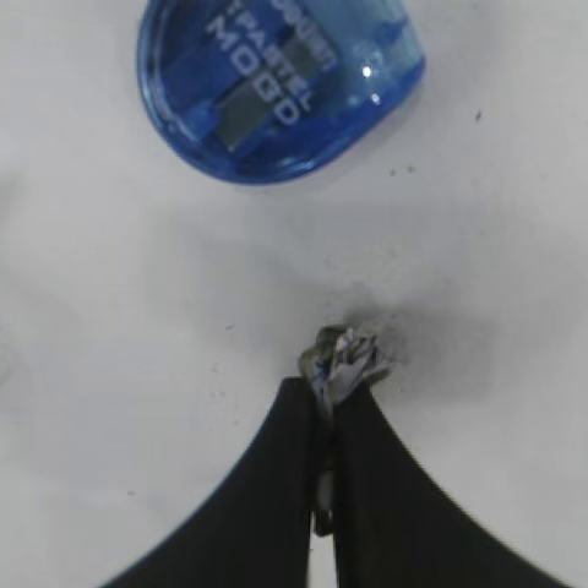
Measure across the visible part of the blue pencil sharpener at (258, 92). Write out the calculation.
Physical size ≈ 4.0 cm
Opposite edges: (140, 92), (410, 92)
Size in the image = 410 - 140 = 270 px
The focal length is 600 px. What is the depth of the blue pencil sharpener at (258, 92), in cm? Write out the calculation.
Distance = focal length * physical size / size in the image = 600 * 4.0 / 270 = 8.9 cm
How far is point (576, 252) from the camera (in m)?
0.117
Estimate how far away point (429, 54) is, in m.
0.104
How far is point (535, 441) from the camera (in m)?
0.132
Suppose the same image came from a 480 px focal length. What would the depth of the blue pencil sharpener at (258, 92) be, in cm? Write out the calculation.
Distance = focal length * physical size / size in the image = 480 * 4.0 / 270 = 7.1 cm
